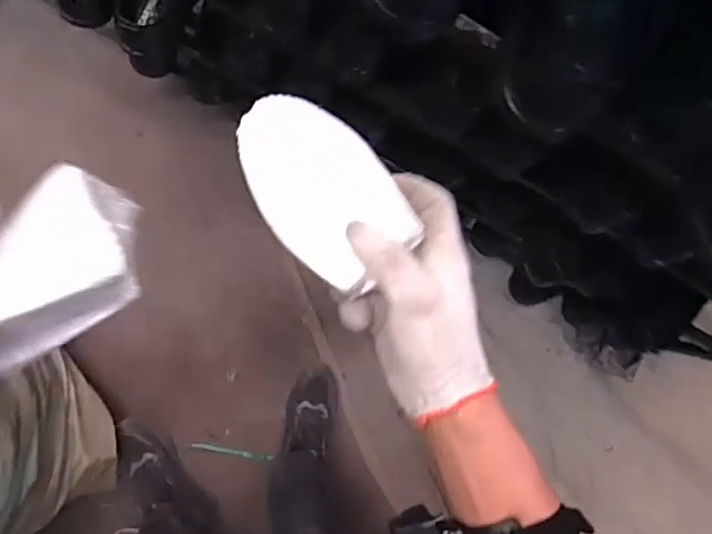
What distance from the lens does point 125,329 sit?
1.26 meters

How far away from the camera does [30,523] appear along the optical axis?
3.400 feet

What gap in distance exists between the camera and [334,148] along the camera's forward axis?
419 millimetres

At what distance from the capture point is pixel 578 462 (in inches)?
60.63

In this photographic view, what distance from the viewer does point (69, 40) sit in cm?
119.9

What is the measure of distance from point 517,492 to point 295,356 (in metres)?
0.93

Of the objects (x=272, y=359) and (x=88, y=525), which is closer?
(x=272, y=359)

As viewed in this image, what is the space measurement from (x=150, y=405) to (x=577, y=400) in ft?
3.22

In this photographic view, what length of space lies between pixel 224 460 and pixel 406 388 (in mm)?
1005

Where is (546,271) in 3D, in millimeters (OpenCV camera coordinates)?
(284, 6, 953)

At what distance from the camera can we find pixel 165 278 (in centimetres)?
126.1

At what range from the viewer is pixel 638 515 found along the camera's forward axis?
5.096 feet

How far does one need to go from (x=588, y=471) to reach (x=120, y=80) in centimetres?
137.4

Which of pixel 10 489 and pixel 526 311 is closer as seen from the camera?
pixel 10 489

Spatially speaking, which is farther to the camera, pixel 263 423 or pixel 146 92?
pixel 263 423

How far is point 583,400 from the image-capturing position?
152.1 cm

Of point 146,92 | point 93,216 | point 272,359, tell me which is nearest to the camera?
point 93,216

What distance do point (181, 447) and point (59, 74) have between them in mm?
790

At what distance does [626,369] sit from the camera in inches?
53.58

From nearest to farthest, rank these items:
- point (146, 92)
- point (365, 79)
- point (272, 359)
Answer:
point (365, 79) < point (146, 92) < point (272, 359)

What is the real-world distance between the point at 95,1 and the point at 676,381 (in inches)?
60.87

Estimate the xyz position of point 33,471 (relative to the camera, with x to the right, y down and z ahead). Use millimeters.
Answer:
(-516, 326, 989)

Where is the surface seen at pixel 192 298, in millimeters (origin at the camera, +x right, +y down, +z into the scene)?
(-336, 65, 1279)
